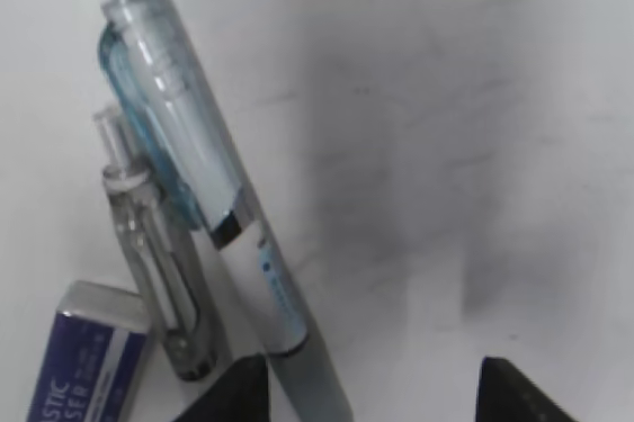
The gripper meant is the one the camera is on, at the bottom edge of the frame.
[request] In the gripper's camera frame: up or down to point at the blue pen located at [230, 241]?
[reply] up
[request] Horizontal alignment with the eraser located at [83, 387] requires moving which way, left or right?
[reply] left
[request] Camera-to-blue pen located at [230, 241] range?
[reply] 12.9 cm
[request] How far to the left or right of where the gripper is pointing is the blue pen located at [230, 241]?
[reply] left: 3.3 cm
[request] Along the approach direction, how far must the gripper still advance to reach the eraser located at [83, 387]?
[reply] 1.8 cm
